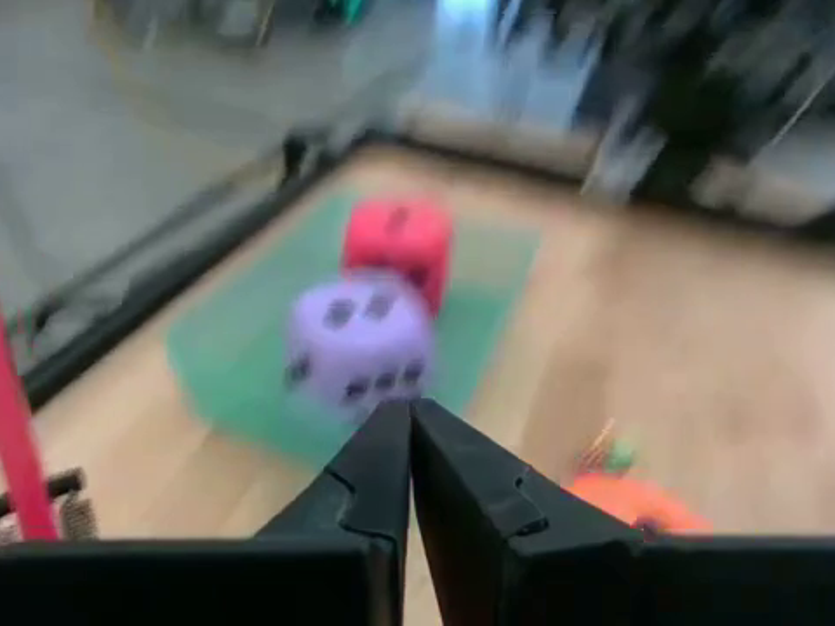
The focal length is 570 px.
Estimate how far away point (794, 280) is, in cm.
57.8
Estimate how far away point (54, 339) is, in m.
0.421
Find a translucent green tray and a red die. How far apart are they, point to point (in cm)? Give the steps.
Translucent green tray: pixel (225, 348), depth: about 43.5 cm
Red die: pixel (399, 232), depth: about 42.2 cm
Gap across the image: about 16.0 cm
Depth gap = 43.5 - 42.2 = 1.3 cm
Total distance = sqrt(gap across the image^2 + depth gap^2) = sqrt(16.0^2 + 1.3^2) = 16.1 cm
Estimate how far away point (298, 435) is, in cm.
36.0
